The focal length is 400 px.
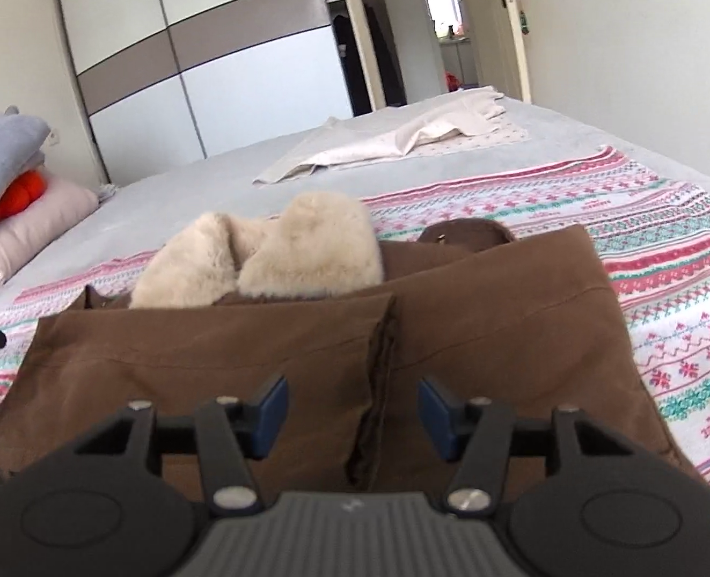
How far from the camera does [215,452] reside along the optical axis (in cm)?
7.1

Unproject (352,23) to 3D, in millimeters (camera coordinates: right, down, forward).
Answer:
(-11, -1365, 1738)

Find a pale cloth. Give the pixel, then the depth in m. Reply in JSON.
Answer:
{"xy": [400, 142], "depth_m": 0.737}

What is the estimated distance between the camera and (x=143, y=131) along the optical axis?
1.976 m

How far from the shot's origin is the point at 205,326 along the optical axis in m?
0.284

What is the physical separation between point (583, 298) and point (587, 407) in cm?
7.8

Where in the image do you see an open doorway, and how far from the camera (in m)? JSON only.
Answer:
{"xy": [454, 24], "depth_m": 3.292}

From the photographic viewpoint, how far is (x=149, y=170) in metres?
2.110

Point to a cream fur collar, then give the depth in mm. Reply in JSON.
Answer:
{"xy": [293, 260], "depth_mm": 333}

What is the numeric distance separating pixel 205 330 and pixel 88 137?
97.76 inches

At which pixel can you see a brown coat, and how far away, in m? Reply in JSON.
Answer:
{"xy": [481, 319], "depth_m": 0.232}

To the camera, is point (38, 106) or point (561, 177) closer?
point (561, 177)

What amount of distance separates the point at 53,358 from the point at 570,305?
0.437 m

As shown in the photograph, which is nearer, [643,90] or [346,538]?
[346,538]

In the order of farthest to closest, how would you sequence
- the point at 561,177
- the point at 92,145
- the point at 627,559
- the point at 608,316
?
the point at 92,145 > the point at 561,177 > the point at 608,316 > the point at 627,559

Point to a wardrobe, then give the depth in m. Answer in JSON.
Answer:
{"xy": [212, 67], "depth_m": 1.804}

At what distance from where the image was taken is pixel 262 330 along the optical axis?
0.264 metres

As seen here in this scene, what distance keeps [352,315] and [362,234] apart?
0.108 meters

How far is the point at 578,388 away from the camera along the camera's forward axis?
0.167 m

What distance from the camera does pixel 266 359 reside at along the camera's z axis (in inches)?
9.51

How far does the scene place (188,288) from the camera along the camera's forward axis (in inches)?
13.54

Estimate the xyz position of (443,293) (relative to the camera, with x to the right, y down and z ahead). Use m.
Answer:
(0.058, 0.003, 0.260)
